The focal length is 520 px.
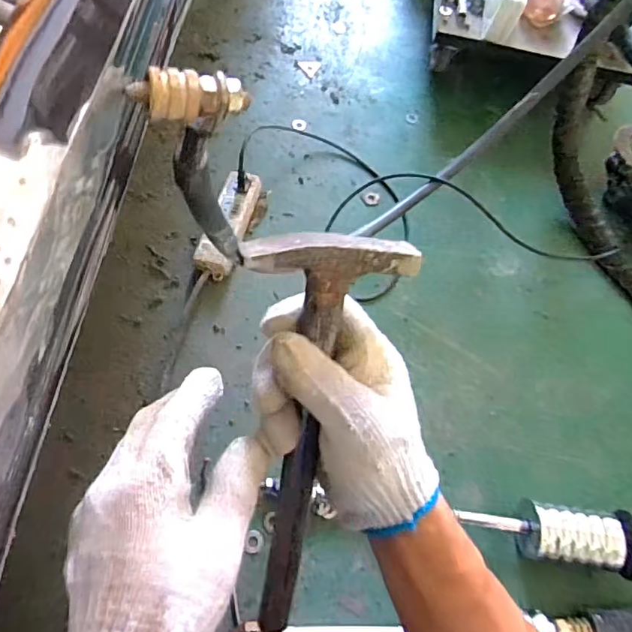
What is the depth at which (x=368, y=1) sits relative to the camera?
1.044 metres

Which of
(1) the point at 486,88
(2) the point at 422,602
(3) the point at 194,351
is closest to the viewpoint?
(2) the point at 422,602

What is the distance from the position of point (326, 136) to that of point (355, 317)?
693mm

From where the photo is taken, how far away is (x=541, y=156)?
915 millimetres

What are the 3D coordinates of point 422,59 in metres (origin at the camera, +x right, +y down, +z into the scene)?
(0.212, -0.521, 1.008)

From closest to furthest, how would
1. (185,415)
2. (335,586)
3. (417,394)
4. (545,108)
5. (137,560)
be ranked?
(137,560)
(185,415)
(335,586)
(417,394)
(545,108)

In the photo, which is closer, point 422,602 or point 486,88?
point 422,602

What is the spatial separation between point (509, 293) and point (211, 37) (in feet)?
2.382

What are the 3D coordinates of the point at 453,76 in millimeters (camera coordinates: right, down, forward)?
(293, -518, 1083)

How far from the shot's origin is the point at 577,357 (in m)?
0.843

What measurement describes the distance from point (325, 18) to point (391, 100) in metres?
0.253

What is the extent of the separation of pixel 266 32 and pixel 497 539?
0.953 m

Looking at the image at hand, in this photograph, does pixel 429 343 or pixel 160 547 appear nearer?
pixel 160 547

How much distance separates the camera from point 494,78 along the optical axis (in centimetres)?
102.5

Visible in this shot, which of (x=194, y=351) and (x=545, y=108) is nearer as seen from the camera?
(x=194, y=351)

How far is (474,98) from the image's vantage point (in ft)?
3.497

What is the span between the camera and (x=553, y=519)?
66.3 cm

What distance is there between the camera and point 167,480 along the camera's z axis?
26.5 cm

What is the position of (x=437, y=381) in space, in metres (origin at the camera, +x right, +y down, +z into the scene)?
(0.175, 0.091, 0.797)

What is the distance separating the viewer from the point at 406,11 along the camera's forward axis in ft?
3.500

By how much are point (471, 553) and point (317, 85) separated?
0.861 meters

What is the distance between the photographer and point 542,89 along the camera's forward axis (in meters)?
0.739

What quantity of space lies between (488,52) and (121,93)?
39.78 inches
